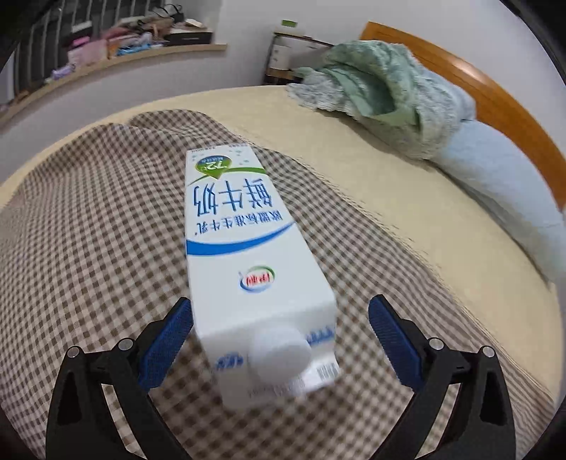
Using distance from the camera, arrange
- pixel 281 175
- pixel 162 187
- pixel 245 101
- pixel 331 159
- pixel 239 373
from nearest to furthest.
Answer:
pixel 239 373, pixel 162 187, pixel 281 175, pixel 331 159, pixel 245 101

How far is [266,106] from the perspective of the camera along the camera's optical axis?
0.522 meters

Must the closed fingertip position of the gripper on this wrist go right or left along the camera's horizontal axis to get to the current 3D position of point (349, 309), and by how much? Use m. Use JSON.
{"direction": "right", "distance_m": 0.064}

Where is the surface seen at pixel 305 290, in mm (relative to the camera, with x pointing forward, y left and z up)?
(91, -11, -22)

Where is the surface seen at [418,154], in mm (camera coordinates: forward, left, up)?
(503, -398, 241)

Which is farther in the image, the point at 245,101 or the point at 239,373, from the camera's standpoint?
the point at 245,101

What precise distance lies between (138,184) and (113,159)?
0.096 m

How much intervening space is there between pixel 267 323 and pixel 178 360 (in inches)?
4.08

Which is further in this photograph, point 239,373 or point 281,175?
point 281,175

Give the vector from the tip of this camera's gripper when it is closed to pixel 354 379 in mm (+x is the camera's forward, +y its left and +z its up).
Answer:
(14, -61, -82)

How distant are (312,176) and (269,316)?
0.275m

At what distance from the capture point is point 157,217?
0.685 feet

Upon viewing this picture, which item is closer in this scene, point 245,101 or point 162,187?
point 162,187

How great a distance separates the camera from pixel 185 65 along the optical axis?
2.852 feet

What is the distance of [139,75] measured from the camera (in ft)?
2.375

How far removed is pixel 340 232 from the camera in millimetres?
250

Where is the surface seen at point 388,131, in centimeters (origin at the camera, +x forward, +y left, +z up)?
(46.1, -27.5, 27.1)

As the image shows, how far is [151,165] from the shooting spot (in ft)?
0.850

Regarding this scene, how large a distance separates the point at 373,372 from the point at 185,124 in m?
0.454

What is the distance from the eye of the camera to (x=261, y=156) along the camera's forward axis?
324mm

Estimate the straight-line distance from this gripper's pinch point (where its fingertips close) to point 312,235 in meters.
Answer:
0.118

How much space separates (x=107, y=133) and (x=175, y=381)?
379 mm

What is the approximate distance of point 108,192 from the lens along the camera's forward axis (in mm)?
217

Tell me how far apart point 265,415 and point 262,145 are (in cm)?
38.0

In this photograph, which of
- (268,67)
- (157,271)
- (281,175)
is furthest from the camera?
(268,67)

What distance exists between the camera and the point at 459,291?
0.227 metres

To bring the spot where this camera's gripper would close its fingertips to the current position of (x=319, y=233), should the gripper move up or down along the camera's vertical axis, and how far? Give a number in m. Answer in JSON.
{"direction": "up", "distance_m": 0.039}
